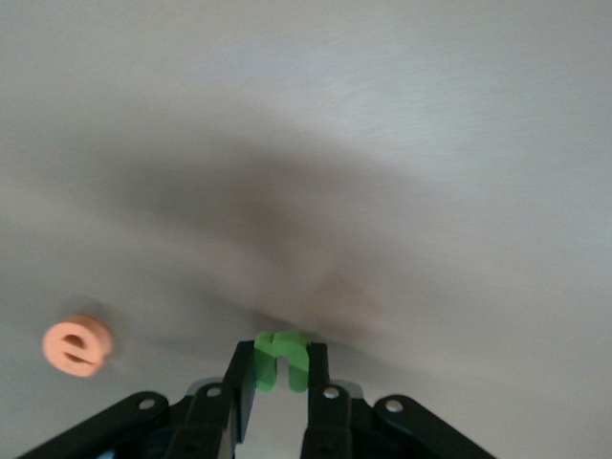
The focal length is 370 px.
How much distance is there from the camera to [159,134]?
150 mm

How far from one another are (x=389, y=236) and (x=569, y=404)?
0.122 m

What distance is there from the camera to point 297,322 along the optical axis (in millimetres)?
167

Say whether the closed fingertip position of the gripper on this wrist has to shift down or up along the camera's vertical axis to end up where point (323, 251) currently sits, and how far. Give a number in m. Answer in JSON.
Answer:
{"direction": "up", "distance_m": 0.051}

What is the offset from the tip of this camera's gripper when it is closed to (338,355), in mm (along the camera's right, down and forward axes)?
(25, -2, 7)

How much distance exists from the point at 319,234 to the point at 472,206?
6.5 centimetres

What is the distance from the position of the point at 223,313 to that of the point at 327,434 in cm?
8.7

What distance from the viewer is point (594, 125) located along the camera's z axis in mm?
147

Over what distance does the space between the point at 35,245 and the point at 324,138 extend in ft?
0.441

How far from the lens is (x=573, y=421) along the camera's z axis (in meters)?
0.176

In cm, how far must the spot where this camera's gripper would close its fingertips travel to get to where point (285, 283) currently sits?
3.7

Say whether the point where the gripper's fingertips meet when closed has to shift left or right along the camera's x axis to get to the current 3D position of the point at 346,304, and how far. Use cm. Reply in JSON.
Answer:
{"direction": "right", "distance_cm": 2.8}

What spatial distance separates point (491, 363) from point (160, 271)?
0.514 ft

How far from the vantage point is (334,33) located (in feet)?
0.462

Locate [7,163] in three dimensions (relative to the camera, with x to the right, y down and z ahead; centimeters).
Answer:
(-12.6, -2.8, 15.4)

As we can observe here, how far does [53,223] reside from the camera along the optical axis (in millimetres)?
159

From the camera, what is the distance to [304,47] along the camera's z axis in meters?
0.142

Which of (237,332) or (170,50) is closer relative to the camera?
(170,50)

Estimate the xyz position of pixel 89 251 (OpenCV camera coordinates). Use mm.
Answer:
(-96, 9, 162)

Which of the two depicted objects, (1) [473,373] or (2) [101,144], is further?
(1) [473,373]

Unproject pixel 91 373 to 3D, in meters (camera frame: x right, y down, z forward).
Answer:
(-0.100, 0.066, 0.169)

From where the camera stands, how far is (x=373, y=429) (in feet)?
0.351

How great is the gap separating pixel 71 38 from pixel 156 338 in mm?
129

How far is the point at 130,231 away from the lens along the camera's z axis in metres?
0.159

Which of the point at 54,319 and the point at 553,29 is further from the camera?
the point at 54,319
